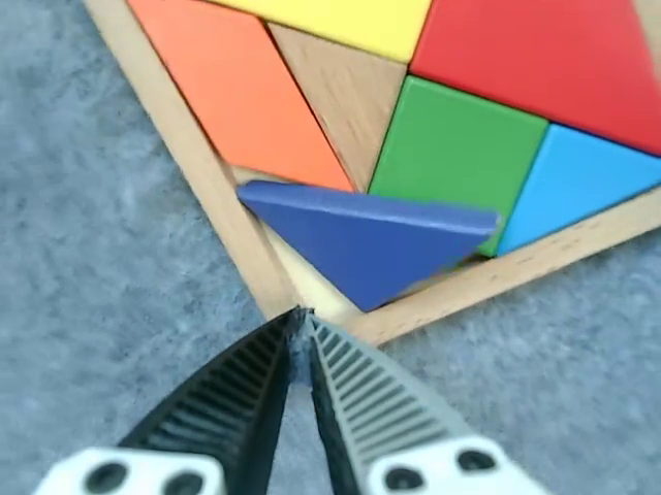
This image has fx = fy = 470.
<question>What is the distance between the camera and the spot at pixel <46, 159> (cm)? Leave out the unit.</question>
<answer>13.3</answer>
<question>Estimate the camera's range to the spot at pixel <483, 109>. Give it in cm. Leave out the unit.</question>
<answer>10.9</answer>
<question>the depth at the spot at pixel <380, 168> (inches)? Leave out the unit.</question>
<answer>4.5</answer>
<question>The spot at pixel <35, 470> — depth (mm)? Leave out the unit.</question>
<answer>160</answer>
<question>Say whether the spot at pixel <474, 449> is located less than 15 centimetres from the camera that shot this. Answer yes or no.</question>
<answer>yes</answer>
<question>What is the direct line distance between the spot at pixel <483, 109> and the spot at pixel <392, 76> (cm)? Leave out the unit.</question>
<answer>2.2</answer>
